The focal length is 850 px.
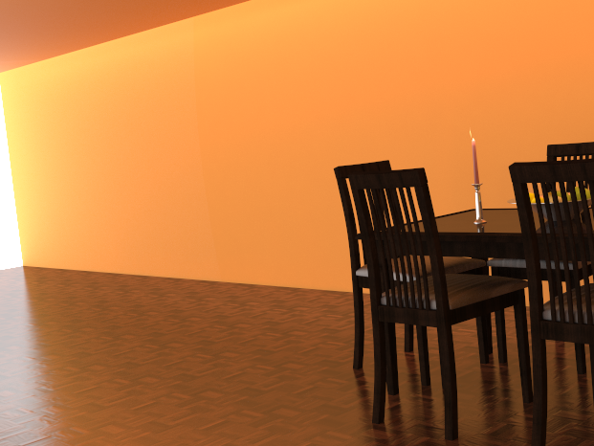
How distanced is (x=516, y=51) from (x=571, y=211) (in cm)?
156

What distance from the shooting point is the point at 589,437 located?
238 centimetres

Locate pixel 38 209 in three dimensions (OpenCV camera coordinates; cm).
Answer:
(-234, -13, 779)

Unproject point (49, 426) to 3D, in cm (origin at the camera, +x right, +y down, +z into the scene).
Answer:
(-87, 72, 304)

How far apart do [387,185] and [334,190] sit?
2520mm

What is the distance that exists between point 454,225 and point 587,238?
2.08 ft

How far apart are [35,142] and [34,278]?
131cm

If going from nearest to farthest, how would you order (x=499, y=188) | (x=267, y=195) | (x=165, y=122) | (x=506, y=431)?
1. (x=506, y=431)
2. (x=499, y=188)
3. (x=267, y=195)
4. (x=165, y=122)

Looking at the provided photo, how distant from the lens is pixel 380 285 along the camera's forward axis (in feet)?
8.75

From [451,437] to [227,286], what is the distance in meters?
3.35

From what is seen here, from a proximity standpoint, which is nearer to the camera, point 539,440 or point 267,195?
point 539,440

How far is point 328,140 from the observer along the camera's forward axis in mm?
4981

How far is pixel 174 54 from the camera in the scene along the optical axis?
597 centimetres

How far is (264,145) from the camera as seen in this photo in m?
5.40

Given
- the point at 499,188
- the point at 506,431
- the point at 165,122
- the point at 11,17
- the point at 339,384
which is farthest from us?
the point at 165,122

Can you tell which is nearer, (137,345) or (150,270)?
(137,345)

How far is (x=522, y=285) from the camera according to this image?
8.81 feet

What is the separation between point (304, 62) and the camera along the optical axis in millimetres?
5039

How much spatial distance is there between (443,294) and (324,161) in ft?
8.65

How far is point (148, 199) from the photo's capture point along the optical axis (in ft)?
21.2

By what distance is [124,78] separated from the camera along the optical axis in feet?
21.2

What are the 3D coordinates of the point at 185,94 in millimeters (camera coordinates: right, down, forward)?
(-781, -900, 5944)

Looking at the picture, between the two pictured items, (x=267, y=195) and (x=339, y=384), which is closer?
(x=339, y=384)
